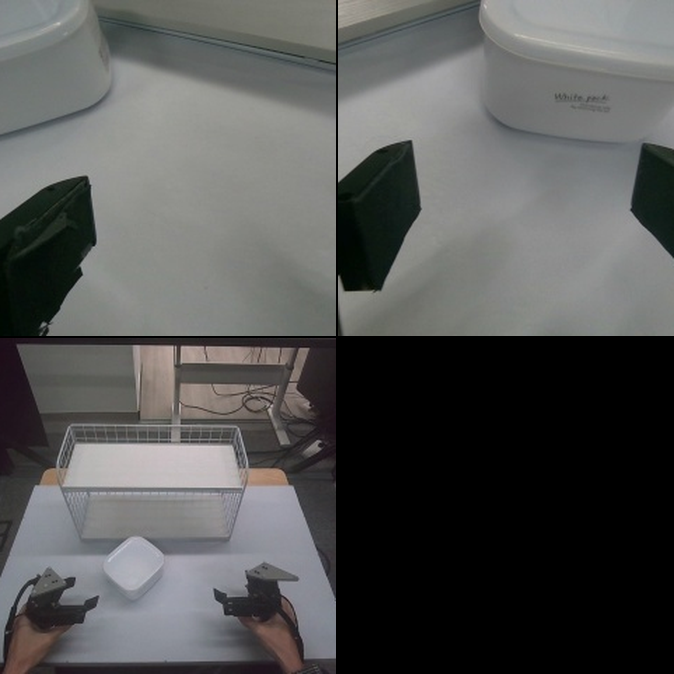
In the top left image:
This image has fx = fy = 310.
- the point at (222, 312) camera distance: 129 mm
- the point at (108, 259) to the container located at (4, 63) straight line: 130 mm
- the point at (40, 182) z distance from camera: 202 mm
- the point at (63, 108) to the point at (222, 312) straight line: 173 mm
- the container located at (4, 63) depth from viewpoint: 194 mm
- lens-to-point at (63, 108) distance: 228 mm
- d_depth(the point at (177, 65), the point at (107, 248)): 85 mm
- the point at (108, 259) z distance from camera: 158 mm
